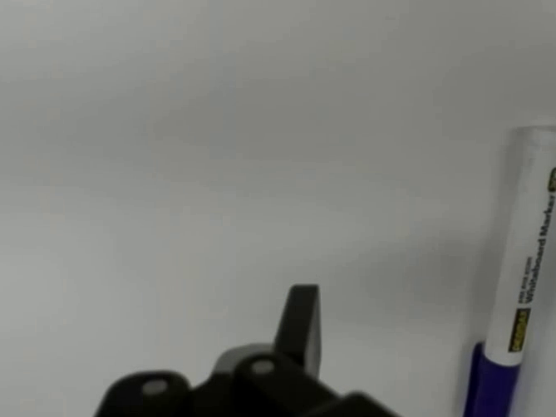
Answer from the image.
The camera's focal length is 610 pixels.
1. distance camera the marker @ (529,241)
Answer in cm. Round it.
about 21cm
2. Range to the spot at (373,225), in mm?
about 246mm
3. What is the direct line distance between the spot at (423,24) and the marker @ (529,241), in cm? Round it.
about 9cm
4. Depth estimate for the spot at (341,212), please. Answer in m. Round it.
about 0.25m
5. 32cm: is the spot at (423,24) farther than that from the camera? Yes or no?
no
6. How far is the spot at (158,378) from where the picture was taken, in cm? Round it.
about 11cm
